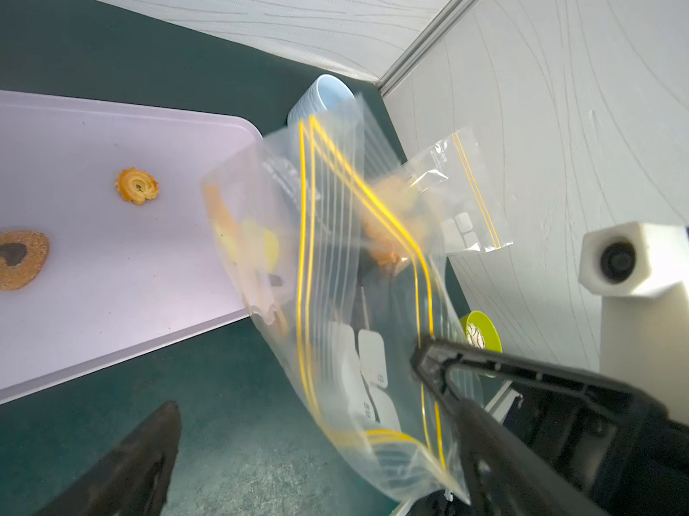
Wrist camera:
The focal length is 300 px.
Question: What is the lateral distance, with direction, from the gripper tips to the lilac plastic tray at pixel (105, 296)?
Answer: left 0.206 meters

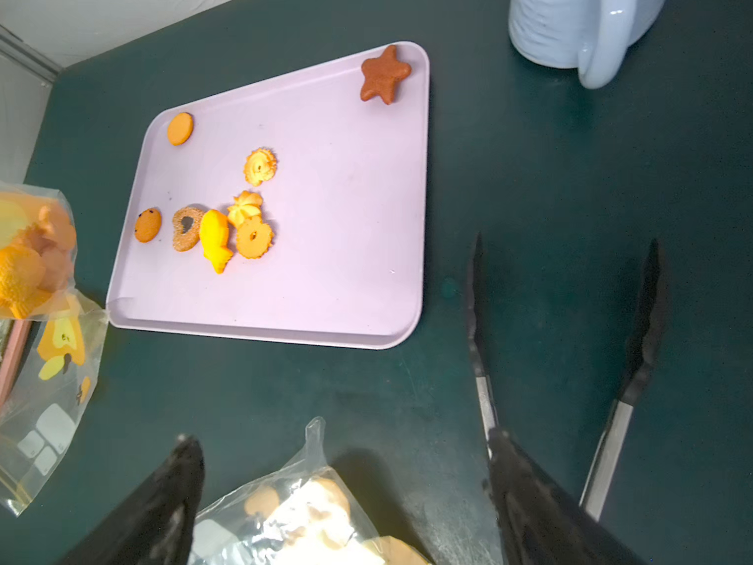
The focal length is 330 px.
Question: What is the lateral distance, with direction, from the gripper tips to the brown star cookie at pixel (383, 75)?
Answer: right 0.035 meters

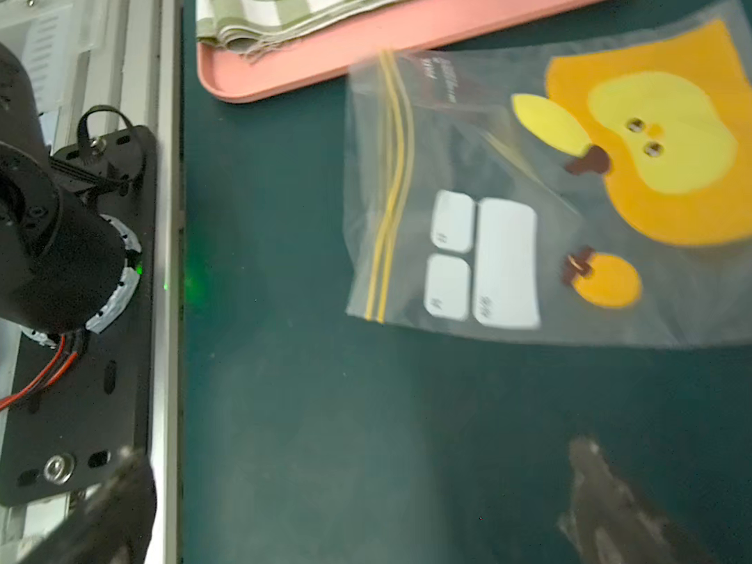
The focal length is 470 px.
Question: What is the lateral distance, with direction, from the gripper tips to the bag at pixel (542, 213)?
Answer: right 0.092 meters

